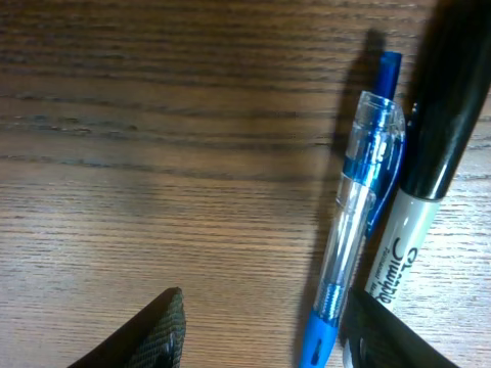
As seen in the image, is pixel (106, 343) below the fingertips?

yes

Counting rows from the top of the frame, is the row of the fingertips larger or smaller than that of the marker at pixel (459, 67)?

larger

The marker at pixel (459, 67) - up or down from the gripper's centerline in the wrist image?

up

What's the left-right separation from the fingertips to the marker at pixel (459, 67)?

right 4.6 cm

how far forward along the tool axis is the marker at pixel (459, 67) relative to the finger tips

1.1 cm

